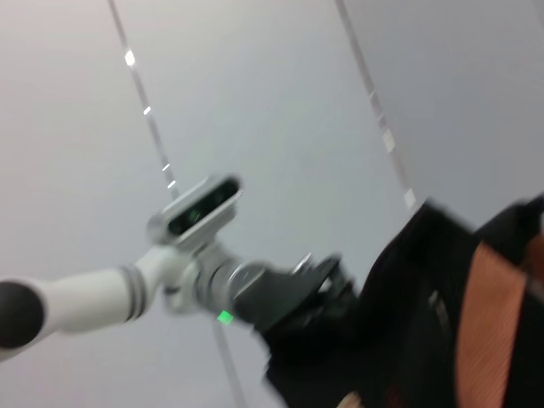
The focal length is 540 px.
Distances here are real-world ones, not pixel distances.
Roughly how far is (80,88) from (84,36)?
0.09 m

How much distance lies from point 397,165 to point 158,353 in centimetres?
51.8

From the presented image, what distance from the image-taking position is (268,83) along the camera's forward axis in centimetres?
96.1

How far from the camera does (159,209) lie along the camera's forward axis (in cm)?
87.9

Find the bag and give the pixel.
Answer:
[412, 325]

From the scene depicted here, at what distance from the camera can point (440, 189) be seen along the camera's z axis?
34.72 inches

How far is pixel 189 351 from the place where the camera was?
862 mm

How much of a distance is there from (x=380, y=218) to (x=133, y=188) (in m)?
0.44

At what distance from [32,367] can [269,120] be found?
0.54 m

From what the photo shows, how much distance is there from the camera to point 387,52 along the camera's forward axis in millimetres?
903

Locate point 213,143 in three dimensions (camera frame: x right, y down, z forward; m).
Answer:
(-0.100, -0.103, 0.920)

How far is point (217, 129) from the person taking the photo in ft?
3.03

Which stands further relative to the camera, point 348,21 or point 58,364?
point 348,21

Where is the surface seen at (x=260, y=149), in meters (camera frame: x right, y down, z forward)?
(-0.019, -0.095, 0.942)

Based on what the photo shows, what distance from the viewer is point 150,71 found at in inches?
35.69

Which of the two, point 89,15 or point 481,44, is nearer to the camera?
point 481,44

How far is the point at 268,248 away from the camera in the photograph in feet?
3.03

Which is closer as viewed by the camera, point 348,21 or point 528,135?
point 528,135
